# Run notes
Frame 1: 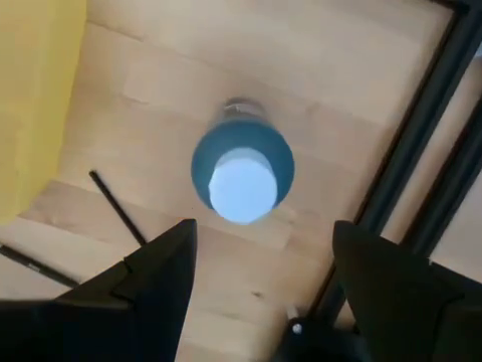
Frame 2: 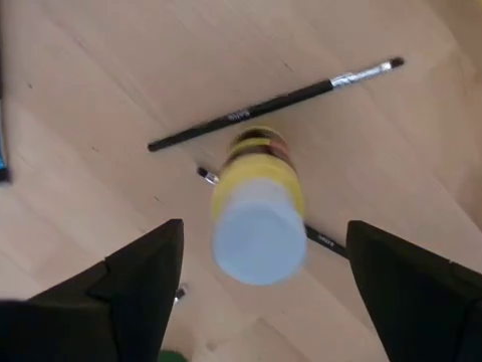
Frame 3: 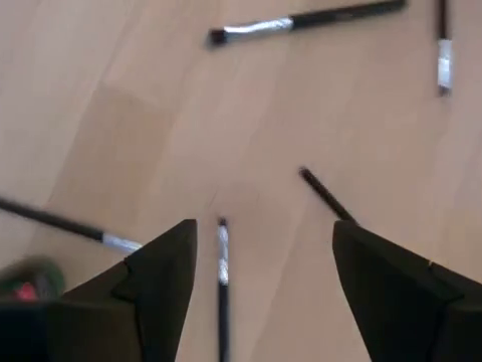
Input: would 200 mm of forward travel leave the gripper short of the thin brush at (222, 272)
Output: No.
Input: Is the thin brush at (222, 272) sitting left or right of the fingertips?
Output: Left.
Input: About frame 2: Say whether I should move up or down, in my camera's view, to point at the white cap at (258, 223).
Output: Up.
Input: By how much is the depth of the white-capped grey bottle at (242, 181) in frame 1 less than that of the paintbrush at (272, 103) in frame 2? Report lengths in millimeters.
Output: 44 mm.
